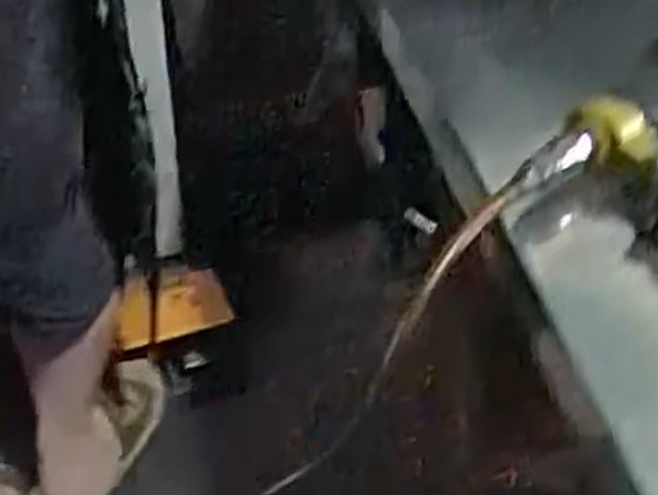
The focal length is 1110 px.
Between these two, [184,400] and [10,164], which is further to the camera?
[184,400]

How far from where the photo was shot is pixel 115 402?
1344 mm

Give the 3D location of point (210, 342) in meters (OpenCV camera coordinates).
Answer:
(-0.146, 0.118, 1.374)

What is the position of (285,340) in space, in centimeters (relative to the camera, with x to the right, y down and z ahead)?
(-5.4, 11.7, 138.5)

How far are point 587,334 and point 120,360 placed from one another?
0.857 metres

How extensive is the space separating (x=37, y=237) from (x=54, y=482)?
1.533 ft

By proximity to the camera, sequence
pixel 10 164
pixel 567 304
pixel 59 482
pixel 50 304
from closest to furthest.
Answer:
1. pixel 567 304
2. pixel 10 164
3. pixel 50 304
4. pixel 59 482

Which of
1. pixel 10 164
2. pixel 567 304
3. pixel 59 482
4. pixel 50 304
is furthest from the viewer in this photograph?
pixel 59 482

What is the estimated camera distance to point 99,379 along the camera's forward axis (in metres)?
1.348

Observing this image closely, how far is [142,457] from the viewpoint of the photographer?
1.341 meters

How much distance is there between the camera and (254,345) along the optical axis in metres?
1.368

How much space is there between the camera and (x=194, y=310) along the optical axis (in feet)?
4.806

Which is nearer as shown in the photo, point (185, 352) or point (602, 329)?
point (602, 329)

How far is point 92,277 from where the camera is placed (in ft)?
3.534

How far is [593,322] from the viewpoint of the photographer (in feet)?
2.029

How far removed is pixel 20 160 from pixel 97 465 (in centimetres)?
58.2

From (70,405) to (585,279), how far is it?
87.2 centimetres

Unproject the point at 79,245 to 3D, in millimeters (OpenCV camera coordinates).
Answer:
(-230, -1, 1025)

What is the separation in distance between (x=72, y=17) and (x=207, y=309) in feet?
2.174

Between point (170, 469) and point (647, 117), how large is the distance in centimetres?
86.0

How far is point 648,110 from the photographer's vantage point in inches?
26.01

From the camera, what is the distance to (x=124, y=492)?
134.9cm

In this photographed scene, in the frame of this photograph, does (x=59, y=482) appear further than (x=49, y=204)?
Yes
